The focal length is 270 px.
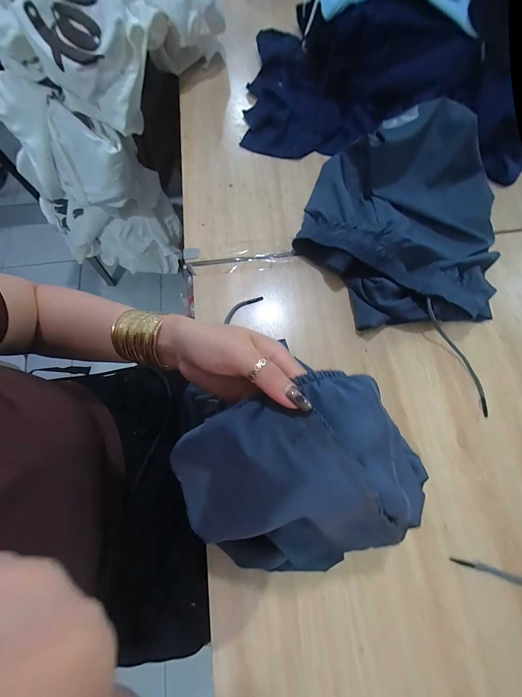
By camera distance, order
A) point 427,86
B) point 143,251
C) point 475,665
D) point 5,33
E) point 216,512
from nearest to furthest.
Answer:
point 216,512, point 475,665, point 427,86, point 5,33, point 143,251

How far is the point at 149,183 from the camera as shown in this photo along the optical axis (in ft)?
2.364

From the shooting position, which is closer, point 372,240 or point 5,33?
point 372,240

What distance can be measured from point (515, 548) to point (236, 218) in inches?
24.17

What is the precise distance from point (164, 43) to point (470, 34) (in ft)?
1.714

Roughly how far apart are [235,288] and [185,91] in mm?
508

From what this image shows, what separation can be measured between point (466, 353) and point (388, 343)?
4.62 inches

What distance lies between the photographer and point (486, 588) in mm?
319

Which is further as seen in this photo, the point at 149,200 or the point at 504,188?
the point at 149,200

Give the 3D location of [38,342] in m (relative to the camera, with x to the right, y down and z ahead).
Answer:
(-0.245, -0.007, 0.300)

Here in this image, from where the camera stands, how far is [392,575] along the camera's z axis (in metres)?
0.323

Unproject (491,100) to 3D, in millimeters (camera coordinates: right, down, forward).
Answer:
(377, -405, 446)

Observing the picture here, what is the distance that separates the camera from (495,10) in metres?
0.392

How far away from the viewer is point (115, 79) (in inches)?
19.97

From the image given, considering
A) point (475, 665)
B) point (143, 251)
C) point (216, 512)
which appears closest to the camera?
point (216, 512)

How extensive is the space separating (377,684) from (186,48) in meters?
1.052

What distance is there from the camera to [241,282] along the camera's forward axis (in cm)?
45.7

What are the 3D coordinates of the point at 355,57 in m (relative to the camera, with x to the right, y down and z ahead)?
(0.161, -0.499, 0.469)

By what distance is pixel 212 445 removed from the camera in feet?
0.628

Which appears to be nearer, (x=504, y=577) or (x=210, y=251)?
(x=504, y=577)

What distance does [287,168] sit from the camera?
0.524 meters

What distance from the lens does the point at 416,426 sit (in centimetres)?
38.5

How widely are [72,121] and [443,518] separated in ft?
3.143
